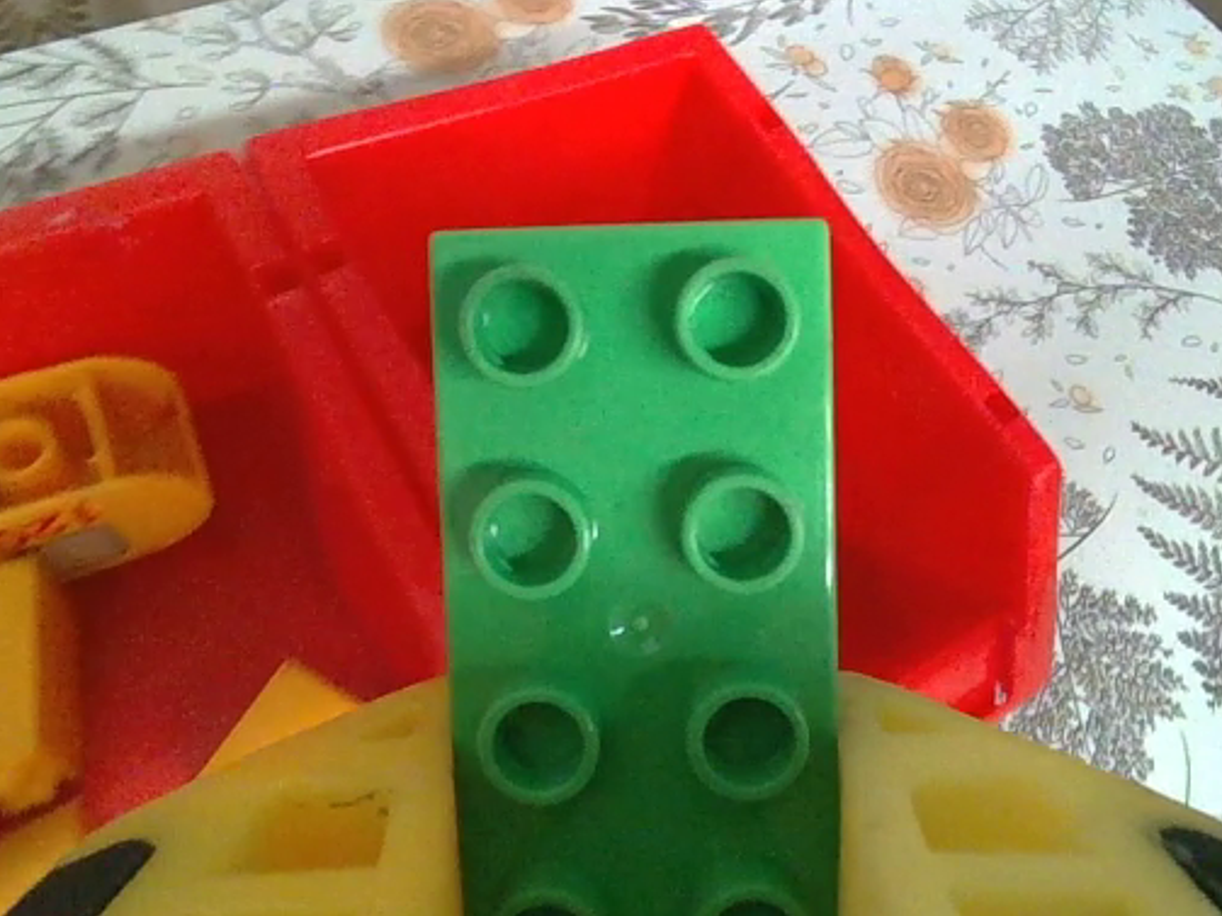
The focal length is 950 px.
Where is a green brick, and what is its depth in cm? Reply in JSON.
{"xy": [637, 419], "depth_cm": 7.1}
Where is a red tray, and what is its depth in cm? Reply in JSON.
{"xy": [270, 278], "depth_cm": 18.2}
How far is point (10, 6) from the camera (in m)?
0.30
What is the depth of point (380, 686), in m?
0.22
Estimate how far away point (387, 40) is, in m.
0.33
